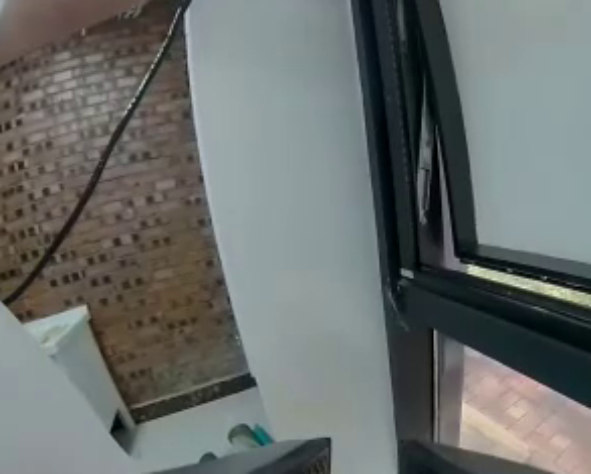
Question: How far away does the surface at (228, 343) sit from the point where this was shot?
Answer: 169 cm

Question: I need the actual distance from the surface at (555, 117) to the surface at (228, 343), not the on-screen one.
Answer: 174 cm

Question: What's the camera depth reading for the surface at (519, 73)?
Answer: 33 cm

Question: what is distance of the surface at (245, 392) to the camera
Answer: 169 cm

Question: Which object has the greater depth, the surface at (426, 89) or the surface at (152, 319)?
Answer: the surface at (152, 319)

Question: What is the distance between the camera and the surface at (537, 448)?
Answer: 82 cm

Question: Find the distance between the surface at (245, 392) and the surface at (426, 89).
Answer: 177 cm

